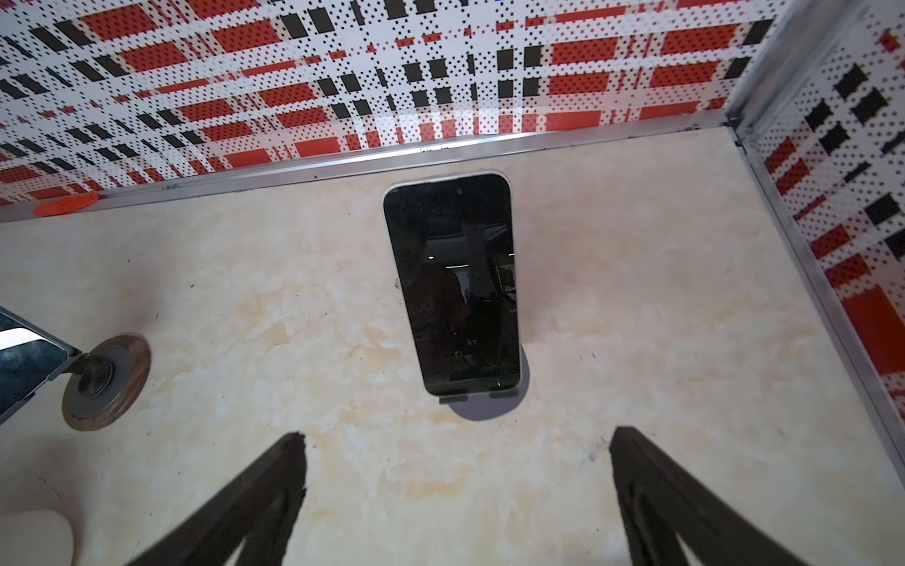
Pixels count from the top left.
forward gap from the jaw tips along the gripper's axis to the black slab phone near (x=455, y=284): 4.3 inches
